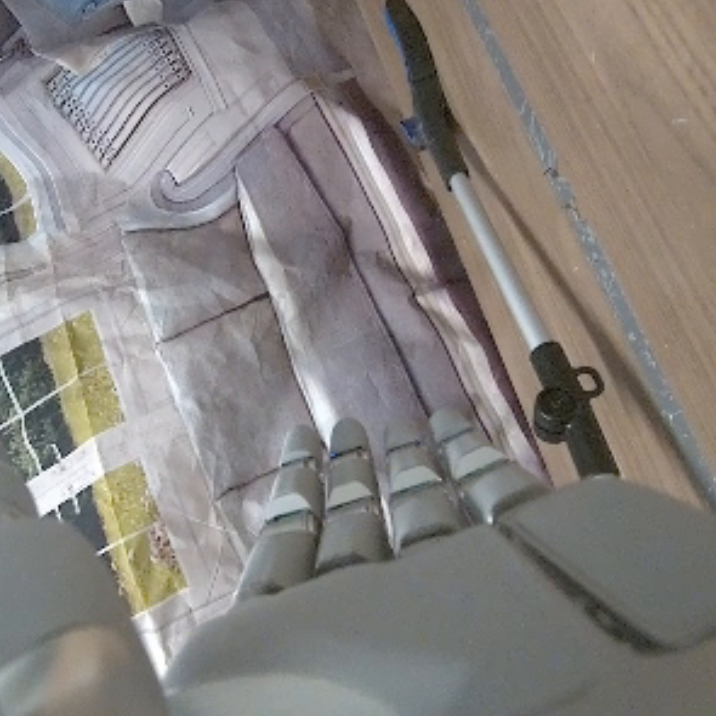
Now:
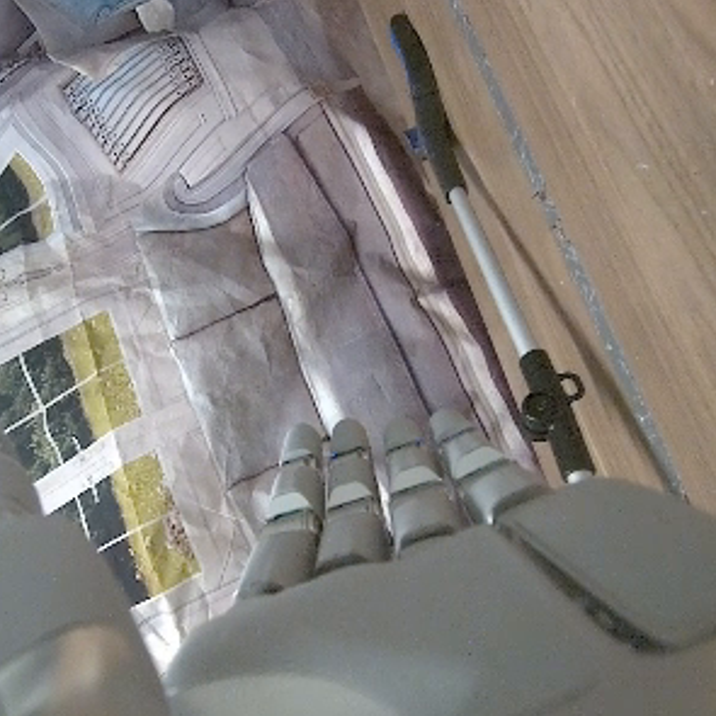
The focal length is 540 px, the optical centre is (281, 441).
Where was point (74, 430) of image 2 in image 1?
[53, 437]
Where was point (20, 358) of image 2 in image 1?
out of view
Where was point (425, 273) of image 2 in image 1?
[424, 270]
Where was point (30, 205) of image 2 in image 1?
[12, 204]
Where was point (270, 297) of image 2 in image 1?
[261, 296]
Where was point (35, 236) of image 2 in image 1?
[16, 236]
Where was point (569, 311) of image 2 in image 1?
[583, 300]
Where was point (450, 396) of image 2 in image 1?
[449, 398]
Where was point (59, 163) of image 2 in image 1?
[42, 161]
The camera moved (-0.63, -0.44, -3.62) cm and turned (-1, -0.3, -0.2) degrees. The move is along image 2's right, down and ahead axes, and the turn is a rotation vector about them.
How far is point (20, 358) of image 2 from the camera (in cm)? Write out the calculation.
Match in image 1: out of view, so can't triangulate
Depth ~ 70.3 cm
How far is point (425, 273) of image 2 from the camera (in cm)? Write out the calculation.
Match in image 1: (424, 270)
Lens distortion: small, but non-square pixels can throw off triangulation
Depth ~ 66.5 cm
